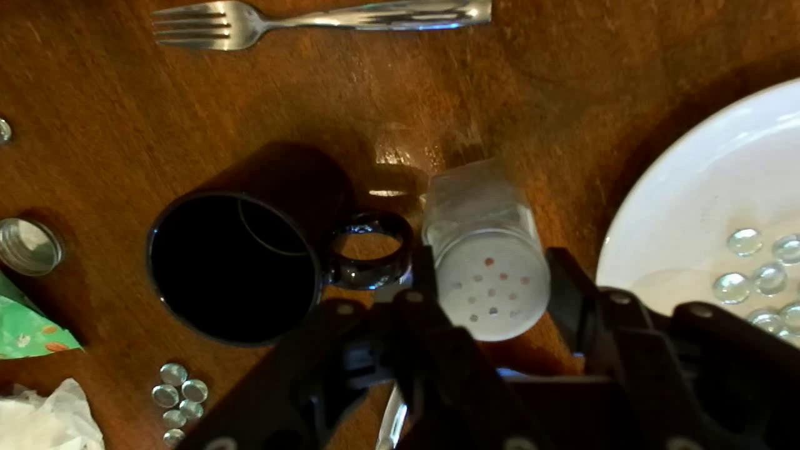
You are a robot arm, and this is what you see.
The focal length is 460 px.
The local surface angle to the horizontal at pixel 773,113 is 29 degrees.
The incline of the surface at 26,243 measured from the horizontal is 5 degrees.
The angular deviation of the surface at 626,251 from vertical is 59 degrees.
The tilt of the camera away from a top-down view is 23 degrees.
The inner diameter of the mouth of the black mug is 7.5 centimetres.
